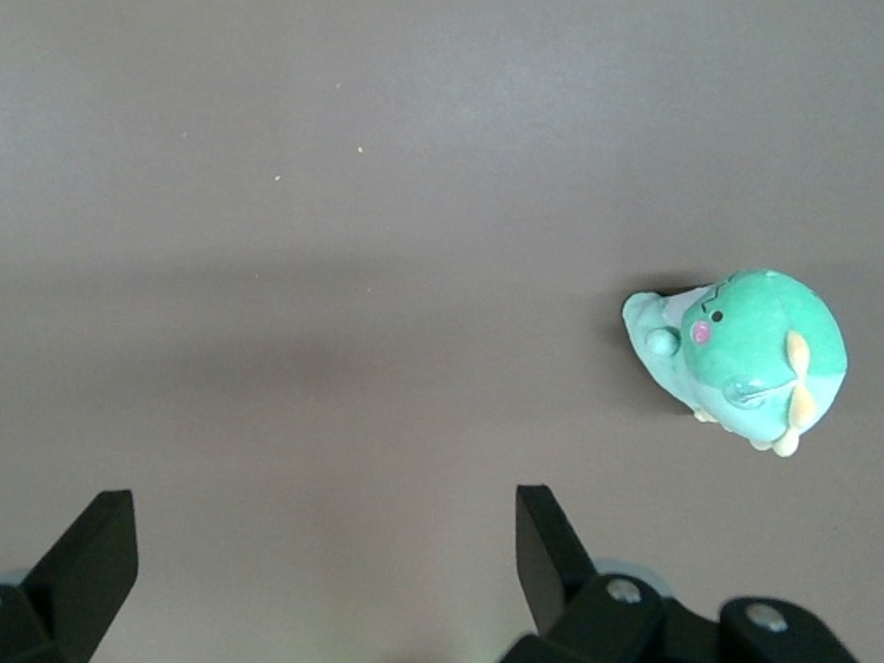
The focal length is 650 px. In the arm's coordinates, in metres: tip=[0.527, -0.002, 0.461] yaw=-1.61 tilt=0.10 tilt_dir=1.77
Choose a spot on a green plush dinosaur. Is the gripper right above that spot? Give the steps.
Green plush dinosaur: at (742, 357)
Going straight down, the gripper lands at: (400, 258)
Error right in the picture ≈ 0.243 m
Error up in the picture ≈ -0.048 m
Picture right, in the arm's axes = (cos(yaw), sin(yaw)) = (cos(-1.61), sin(-1.61)) = (-0.039, -0.999)
Picture up, in the arm's axes = (-sin(yaw), cos(yaw)) = (0.999, -0.039)
Move = error right · picture right + error up · picture up = 0.243 · (-0.039, -0.999) + (-0.048) · (0.999, -0.039) = (-0.057, -0.241) m
Target = tip + move = (0.527, -0.002) + (-0.057, -0.241) = (0.470, -0.243) m
Length of the move = √((-0.057)² + (-0.241)²) = 0.248 m
Lined up (within 0.02 m)? 0.248 ≥ 0.02, so no
